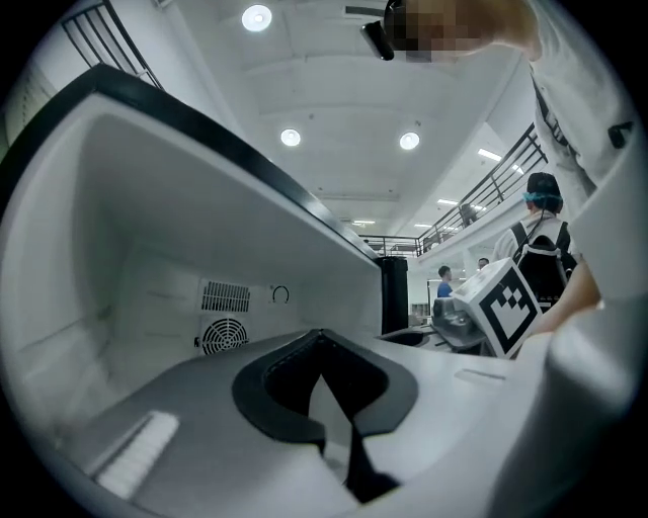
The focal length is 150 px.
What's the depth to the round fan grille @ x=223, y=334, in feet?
Approx. 0.7 ft.
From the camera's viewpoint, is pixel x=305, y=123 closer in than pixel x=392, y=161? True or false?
True.
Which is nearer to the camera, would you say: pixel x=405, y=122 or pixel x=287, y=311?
Pixel x=287, y=311.
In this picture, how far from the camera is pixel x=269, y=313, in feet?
Approx. 1.0 ft.
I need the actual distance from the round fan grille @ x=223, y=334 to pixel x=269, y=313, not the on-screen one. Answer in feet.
Approx. 0.4 ft.
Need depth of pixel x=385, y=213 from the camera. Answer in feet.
Approx. 24.6 ft.
